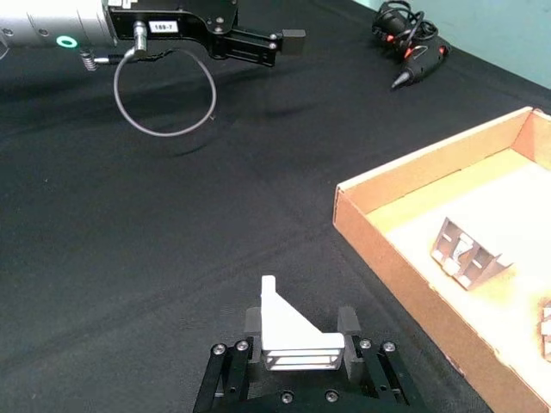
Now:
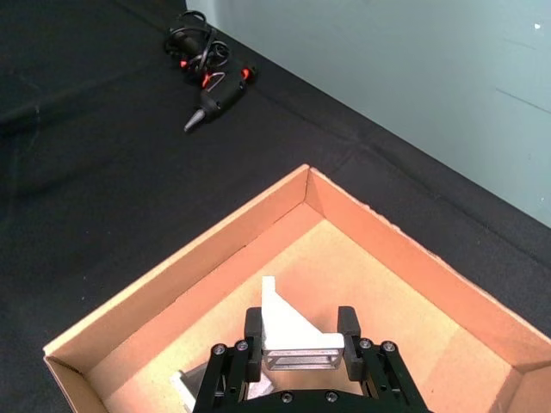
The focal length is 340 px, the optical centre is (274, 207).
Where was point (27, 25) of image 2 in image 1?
[247, 14]
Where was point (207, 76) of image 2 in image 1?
[410, 49]
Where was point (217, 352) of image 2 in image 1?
on the gripper
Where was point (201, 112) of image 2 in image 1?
[407, 74]
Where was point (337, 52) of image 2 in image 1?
[497, 62]
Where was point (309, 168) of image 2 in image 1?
[532, 110]
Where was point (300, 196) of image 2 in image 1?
[511, 140]
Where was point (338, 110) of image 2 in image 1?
[534, 87]
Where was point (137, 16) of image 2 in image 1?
[331, 11]
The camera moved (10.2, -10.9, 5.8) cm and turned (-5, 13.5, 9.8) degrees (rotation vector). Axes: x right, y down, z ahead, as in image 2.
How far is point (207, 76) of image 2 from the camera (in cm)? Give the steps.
In image 1: (410, 49)
Lens distortion: small
With the camera's turn undone = (410, 49) rotated by (5, -13.5, -9.8) degrees = (298, 7)
Shift in x = 298 - 207 = 91 px
Pixels from centre = 298 - 274 = 24 px
Depth = (focal length · move right - pixels from centre · move ahead) / shift = (340 · 10.2 - 24 · 5.8) / 91 = (3468 - 139.2) / 91 = 3328.8 / 91 = 36.6 cm
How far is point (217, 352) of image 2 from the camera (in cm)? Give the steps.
In image 1: it moves with the camera, so can't triangulate
Depth ≈ 13.6 cm
